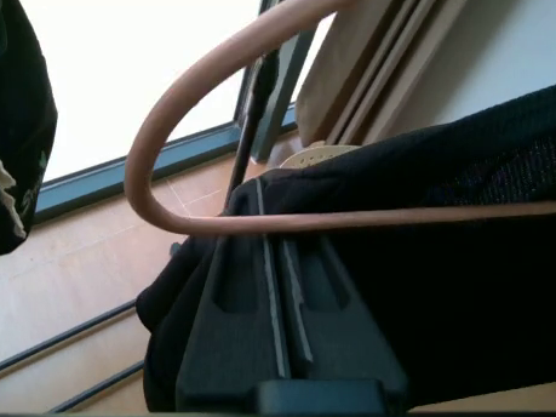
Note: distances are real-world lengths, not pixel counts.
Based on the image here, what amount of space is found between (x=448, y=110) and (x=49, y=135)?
1273mm

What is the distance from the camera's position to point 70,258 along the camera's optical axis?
1167 millimetres

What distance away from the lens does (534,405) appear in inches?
49.14

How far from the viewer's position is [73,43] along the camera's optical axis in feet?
3.436

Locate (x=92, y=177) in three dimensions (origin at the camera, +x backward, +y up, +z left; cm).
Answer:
(-130.3, 10.7, 63.9)

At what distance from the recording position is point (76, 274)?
1.144 m

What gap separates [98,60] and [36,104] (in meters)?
0.776

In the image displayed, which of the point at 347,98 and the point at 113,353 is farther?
the point at 347,98

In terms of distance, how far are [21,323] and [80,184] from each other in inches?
18.68

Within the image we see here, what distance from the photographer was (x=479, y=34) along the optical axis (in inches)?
48.19

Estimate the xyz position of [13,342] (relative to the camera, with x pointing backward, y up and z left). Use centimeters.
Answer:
(-98.9, -36.1, 71.1)

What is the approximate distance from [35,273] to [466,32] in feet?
4.873

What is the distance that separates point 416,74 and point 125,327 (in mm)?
1154

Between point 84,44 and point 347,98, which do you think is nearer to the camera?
point 84,44

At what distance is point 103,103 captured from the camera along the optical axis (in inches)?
49.24

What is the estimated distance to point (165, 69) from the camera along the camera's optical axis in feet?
4.180

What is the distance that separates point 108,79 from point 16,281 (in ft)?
2.220

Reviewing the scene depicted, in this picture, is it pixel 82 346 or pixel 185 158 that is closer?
pixel 82 346

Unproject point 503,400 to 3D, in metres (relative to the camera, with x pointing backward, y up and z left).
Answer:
(-1.231, -0.569, -0.662)

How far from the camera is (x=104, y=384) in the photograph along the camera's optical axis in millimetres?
974

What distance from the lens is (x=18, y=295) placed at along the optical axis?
3.491 ft
